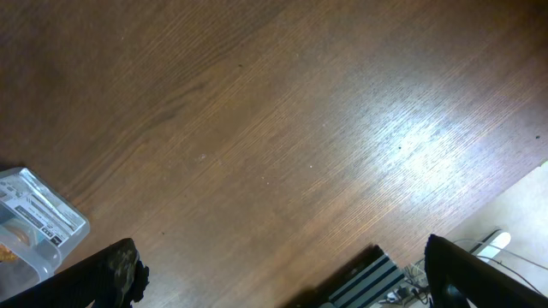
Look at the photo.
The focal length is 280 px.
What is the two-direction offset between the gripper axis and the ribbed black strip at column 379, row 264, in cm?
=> right: 15.2 centimeters, down: 23.6 centimeters
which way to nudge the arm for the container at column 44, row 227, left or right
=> left
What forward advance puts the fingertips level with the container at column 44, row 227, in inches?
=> 6.2 inches
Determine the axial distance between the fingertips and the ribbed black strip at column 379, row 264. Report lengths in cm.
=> 22.0 centimeters
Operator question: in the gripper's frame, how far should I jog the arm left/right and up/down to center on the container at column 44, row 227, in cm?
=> left: 24.0 centimeters, down: 12.0 centimeters
